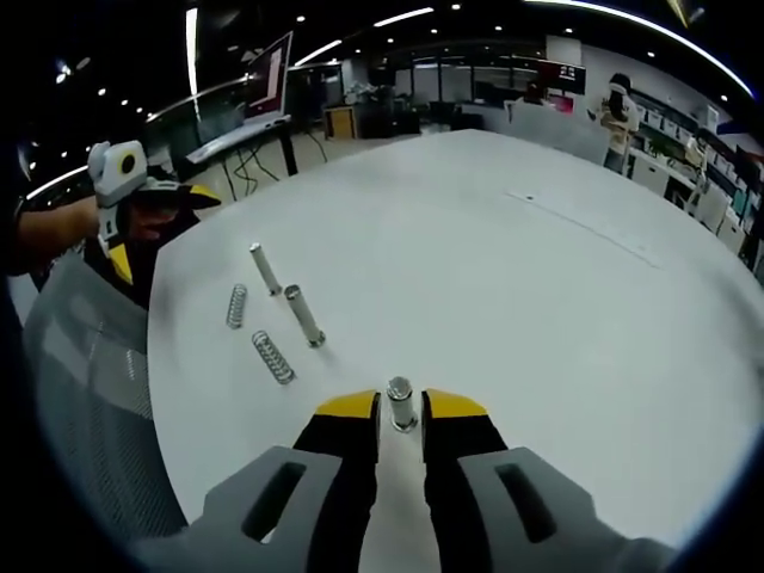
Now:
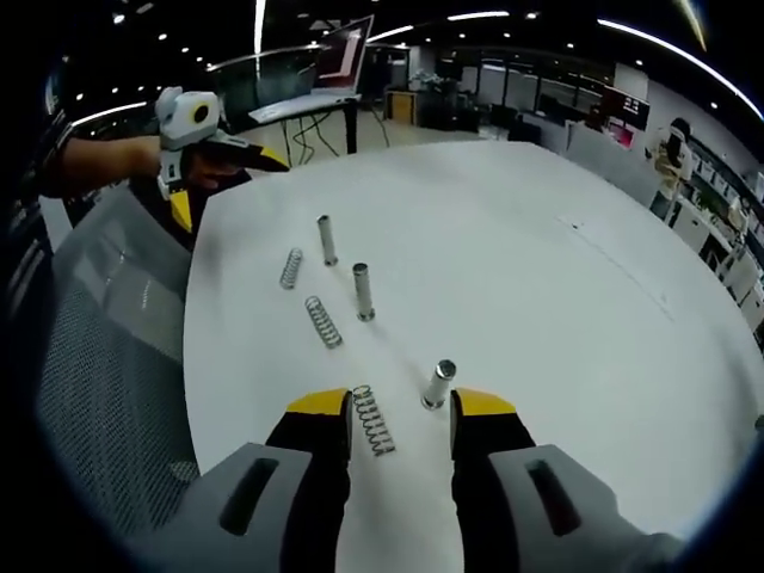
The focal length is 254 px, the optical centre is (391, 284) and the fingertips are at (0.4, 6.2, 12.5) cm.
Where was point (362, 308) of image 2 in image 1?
[309, 334]
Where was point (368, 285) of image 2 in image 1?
[306, 308]
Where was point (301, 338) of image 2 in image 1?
[255, 377]
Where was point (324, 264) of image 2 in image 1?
[268, 295]
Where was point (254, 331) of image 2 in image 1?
[210, 378]
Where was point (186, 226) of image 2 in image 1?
[128, 279]
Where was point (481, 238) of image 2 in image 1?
[430, 231]
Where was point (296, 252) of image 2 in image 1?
[239, 288]
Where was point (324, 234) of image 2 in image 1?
[261, 264]
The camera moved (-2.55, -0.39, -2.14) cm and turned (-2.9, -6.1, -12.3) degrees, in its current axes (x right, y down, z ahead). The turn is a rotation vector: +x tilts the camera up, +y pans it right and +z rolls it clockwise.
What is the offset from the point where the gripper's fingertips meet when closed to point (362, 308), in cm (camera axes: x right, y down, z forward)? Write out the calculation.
Same point in image 1: (309, 334)
Lens distortion: too large to triangulate
Estimated depth: about 21.4 cm
Right of the camera = (x - centre x) * depth / focal length = (362 - 391) * 21.4 / 254 = -2.4 cm
Down from the camera = (y - centre y) * depth / focal length = (308 - 284) * 21.4 / 254 = 2.0 cm
Offset = (right, down, depth) - fingertips = (-2.4, 2.0, 21.4) - (0.4, 6.2, 12.5) = (-2.8, -4.2, 8.9) cm
If I closed now, would that point be between the fingertips? no
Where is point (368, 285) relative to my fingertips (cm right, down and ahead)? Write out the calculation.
Same point in image 1: (306, 308)
Lens distortion: too large to triangulate
Estimated depth: about 19.8 cm
Right of the camera = (x - centre x) * depth / focal length = (368 - 391) * 19.8 / 254 = -1.8 cm
Down from the camera = (y - centre y) * depth / focal length = (285 - 284) * 19.8 / 254 = 0.1 cm
Offset = (right, down, depth) - fingertips = (-1.8, 0.1, 19.8) - (0.4, 6.2, 12.5) = (-2.2, -6.1, 7.3) cm
If I closed now, would that point be between the fingertips? no
